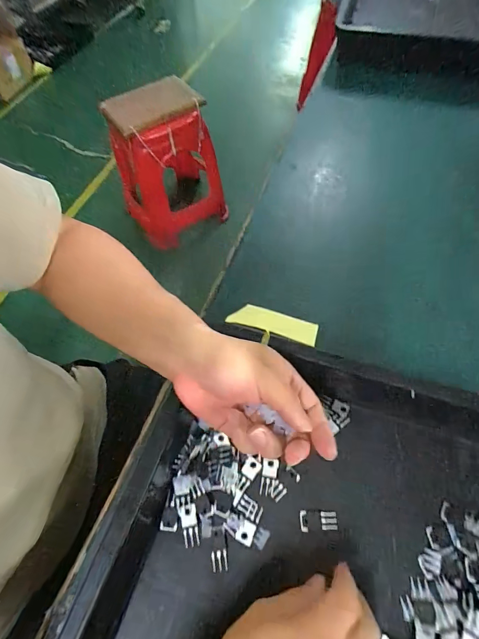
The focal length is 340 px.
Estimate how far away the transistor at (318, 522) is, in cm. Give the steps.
Opposite edges: (298, 520), (338, 520)
True size ≈ 3.8 cm
Size in pixels = 338 - 298 = 40 px
Depth = focal length × true size / size in pixels = 340 × 3.8 / 40 = 32.3 cm
